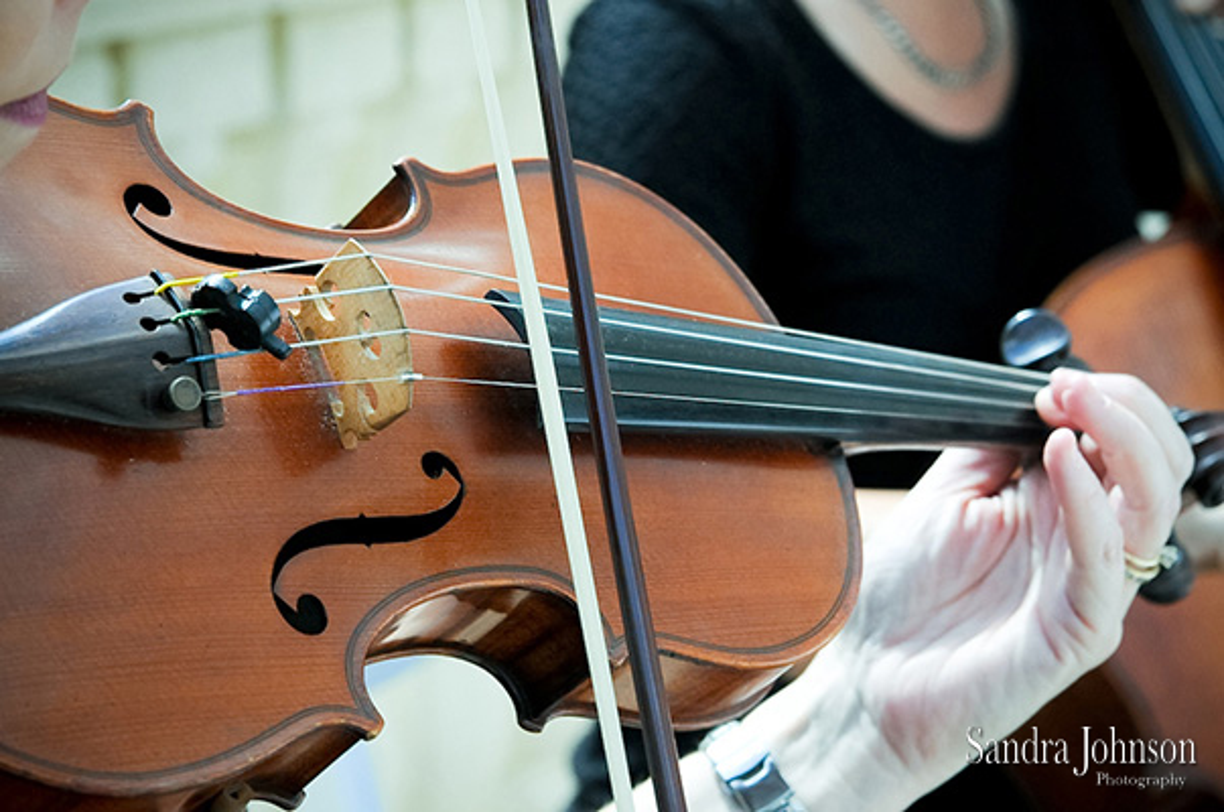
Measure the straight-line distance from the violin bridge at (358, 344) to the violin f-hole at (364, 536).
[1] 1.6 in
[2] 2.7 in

1

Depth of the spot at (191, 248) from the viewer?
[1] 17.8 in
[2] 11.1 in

1

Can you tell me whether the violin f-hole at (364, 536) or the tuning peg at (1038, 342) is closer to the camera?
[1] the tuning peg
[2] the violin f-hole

2

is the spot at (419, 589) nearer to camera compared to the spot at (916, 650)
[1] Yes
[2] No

1

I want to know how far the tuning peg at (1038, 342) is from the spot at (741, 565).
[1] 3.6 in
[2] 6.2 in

2

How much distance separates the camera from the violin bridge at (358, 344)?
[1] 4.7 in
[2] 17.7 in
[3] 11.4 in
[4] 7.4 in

2

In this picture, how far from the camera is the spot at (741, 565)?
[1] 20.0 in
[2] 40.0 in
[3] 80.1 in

1

